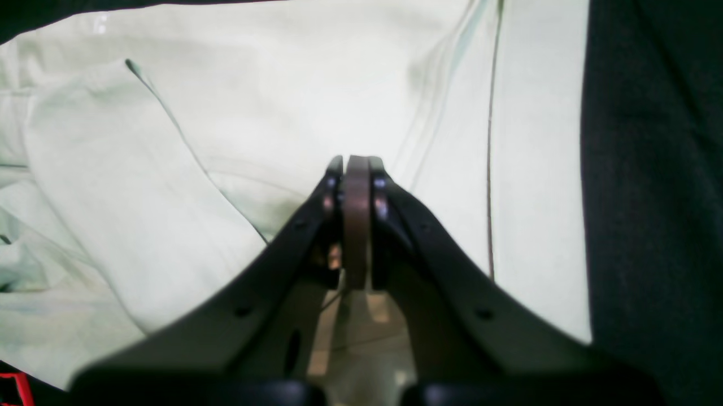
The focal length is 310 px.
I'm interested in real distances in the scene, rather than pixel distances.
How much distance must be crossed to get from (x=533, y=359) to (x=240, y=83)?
175mm

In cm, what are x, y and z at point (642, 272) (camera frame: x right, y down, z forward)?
(12.6, 3.1, 13.8)

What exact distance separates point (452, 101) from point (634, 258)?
0.359 ft

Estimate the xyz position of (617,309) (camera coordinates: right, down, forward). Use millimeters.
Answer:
(116, 48, 139)

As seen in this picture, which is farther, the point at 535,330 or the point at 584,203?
the point at 584,203

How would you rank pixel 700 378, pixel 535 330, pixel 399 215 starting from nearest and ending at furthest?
pixel 535 330
pixel 399 215
pixel 700 378

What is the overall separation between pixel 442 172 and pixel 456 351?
102mm

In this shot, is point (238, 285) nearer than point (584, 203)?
Yes

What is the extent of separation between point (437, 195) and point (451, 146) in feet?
0.081

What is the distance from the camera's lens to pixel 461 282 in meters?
0.066

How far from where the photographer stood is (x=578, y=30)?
144mm

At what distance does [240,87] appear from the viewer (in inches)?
6.57

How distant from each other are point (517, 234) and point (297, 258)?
11.3cm

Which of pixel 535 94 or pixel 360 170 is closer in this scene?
pixel 360 170

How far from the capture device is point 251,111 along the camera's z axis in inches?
6.53

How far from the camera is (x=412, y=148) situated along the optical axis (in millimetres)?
152

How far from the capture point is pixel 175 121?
158 mm

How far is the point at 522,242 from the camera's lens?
14.4 cm

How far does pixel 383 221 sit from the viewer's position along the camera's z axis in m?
0.090

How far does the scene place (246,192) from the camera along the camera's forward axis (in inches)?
5.86

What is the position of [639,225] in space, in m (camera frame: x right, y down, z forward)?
(0.125, 0.010, 0.139)

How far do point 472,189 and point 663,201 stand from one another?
0.084 m

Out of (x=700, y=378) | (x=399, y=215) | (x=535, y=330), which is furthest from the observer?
(x=700, y=378)
